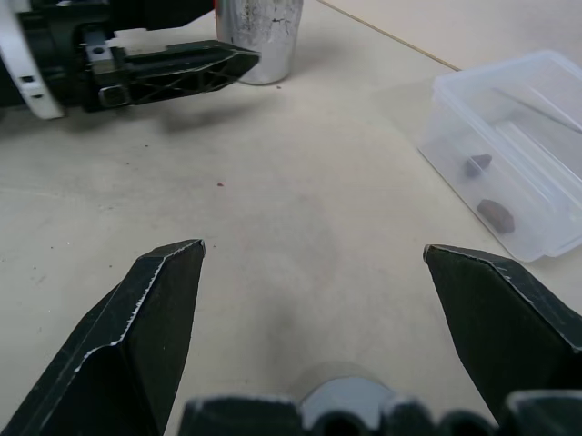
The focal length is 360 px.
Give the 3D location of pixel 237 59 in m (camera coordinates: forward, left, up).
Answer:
(0.210, 0.028, 0.094)

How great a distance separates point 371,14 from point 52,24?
10.47 inches

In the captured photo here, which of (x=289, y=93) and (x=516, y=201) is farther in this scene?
(x=289, y=93)

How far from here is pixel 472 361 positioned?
0.082 metres

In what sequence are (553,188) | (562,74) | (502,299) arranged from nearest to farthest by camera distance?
(502,299) → (553,188) → (562,74)

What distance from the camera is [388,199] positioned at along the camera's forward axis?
20.7 cm

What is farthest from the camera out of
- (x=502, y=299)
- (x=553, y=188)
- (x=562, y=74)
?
(x=562, y=74)

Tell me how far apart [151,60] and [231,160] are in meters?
0.067

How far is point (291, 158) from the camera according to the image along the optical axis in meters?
0.215

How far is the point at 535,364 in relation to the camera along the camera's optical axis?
6.4 cm

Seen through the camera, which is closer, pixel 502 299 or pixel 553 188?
pixel 502 299

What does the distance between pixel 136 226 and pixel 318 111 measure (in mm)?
139

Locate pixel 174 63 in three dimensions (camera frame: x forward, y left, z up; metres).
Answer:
(0.194, 0.061, 0.085)

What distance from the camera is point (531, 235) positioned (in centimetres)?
18.3

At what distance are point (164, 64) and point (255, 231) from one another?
0.103 m

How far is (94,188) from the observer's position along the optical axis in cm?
18.8

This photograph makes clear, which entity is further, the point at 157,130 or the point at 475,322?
the point at 157,130

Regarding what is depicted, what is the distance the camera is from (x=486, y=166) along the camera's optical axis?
19.5 cm

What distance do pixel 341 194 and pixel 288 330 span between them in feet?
0.275

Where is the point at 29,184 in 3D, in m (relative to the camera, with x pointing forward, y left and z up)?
(0.185, 0.134, 0.017)

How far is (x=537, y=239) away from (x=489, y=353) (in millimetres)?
135

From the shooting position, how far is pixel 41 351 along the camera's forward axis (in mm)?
143

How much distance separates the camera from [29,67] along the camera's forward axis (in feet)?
0.562
